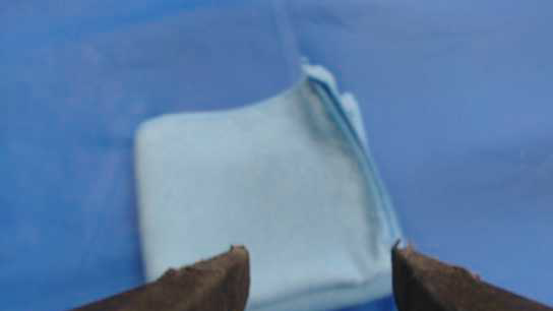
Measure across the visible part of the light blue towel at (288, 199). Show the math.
Actual span ≈ 14.4 cm
Edge pixels: (142, 249), (375, 170)
Apparent span = sqrt((375 - 142)^2 + (249 - 170)^2) = 246 px
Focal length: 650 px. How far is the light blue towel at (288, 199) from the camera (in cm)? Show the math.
Distance = focal length * actual span / apparent span = 650 * 14.4 / 246 = 38.0 cm
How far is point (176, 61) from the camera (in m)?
0.45
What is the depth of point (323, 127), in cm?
40.4
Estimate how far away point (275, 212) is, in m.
0.38
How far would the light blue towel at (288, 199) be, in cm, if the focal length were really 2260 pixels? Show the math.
Distance = focal length * actual span / apparent span = 2260 * 14.4 / 246 = 132.3 cm
